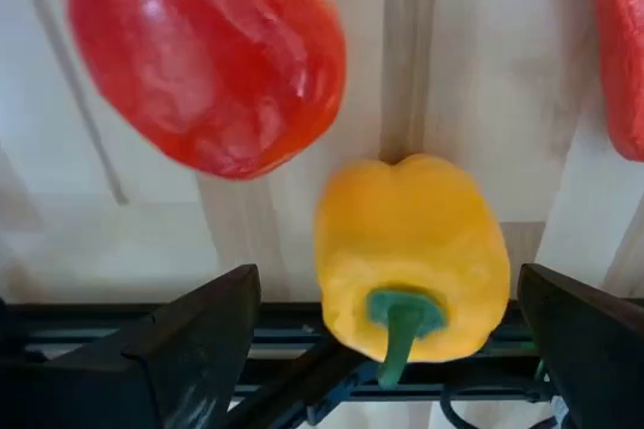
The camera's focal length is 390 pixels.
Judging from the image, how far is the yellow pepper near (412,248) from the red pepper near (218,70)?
The estimated distance from the red pepper near (218,70) to the yellow pepper near (412,248) is 7.4 cm.

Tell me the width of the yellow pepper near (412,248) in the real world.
The width of the yellow pepper near (412,248) is 6.2 cm.

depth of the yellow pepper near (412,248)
The yellow pepper near (412,248) appears at a camera distance of 11.6 cm.

